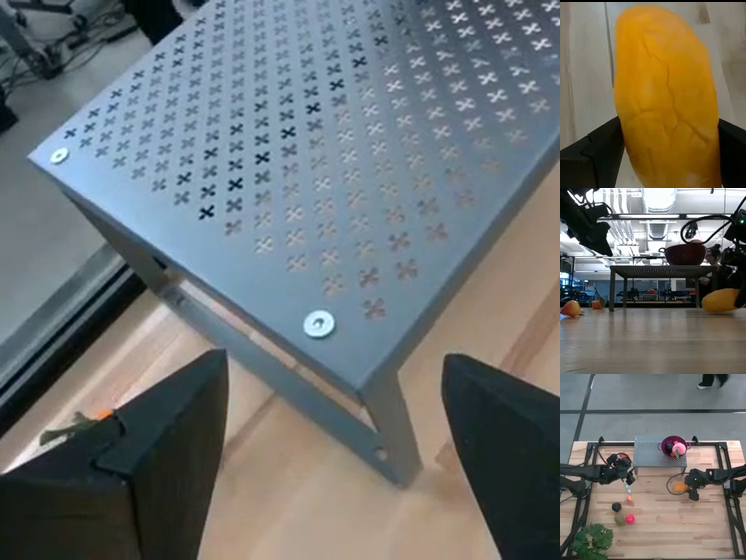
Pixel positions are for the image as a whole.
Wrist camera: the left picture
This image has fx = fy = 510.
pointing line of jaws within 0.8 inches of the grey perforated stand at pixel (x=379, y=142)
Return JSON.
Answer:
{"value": false}
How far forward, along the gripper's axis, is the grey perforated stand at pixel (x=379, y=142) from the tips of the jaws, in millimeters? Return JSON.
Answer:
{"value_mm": 98}
